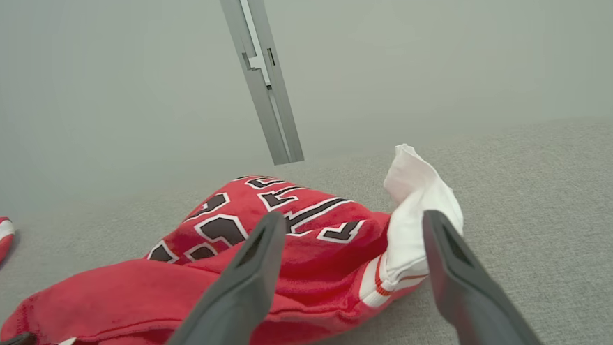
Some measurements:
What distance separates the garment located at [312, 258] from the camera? The garment located at [312, 258] sits about 7.8 inches away.
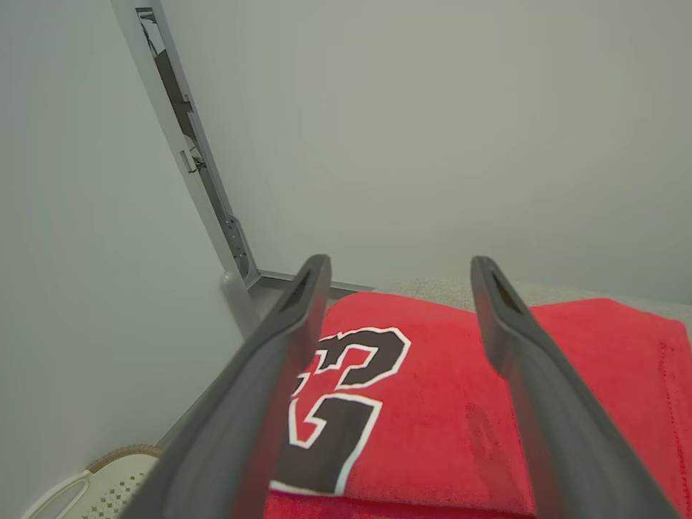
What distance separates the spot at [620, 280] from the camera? The spot at [620, 280] sits about 21.2 inches away.
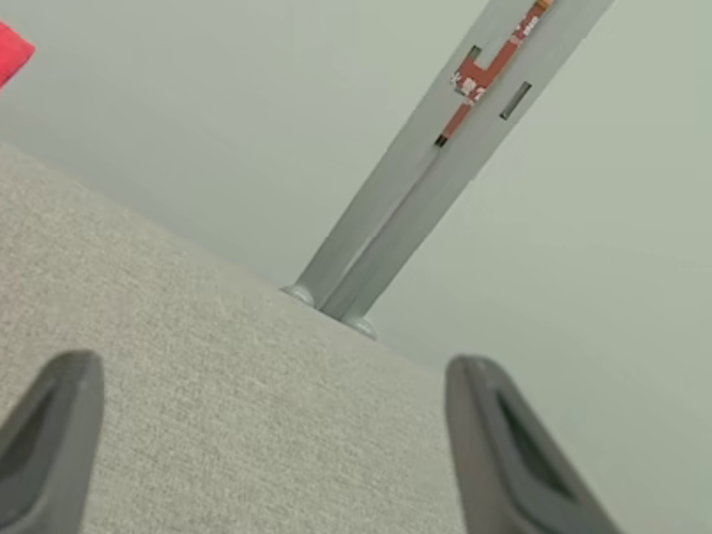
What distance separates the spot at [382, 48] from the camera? The spot at [382, 48] sits about 28.0 inches away.
